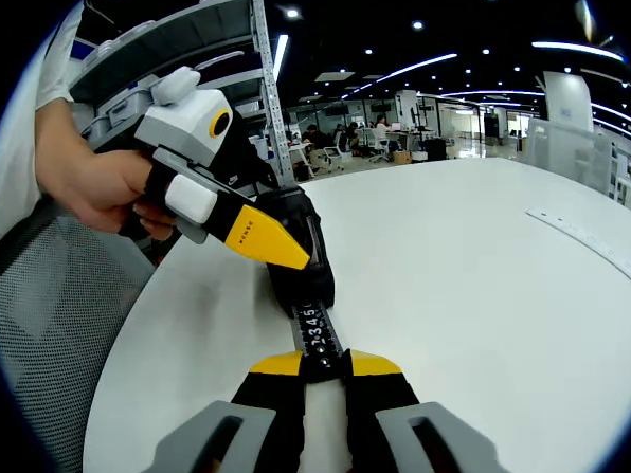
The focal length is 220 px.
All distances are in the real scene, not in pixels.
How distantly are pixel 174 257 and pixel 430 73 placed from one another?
6.543 m

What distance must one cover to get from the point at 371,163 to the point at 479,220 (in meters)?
4.502

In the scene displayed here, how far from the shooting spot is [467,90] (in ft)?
13.835

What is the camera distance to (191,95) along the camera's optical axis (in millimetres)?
132

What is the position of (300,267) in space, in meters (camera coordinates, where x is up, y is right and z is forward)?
(-0.020, -0.010, 0.143)

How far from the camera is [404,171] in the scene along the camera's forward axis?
0.539 meters

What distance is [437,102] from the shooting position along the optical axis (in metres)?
4.517

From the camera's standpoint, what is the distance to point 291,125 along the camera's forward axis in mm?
5124

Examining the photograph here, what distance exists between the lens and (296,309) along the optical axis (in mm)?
152

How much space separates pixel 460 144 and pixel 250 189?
17.277 ft

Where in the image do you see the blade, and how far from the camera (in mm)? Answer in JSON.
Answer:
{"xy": [312, 326], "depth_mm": 133}

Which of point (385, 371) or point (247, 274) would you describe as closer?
point (385, 371)

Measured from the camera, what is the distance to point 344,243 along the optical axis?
25.2cm

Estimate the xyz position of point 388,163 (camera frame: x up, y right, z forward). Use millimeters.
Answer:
(1504, 1472, 4264)

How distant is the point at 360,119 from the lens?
5341mm

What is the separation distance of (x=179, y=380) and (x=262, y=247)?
11.8cm

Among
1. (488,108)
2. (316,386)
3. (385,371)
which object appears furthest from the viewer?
(488,108)

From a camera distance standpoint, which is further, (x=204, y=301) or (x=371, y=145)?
(x=371, y=145)
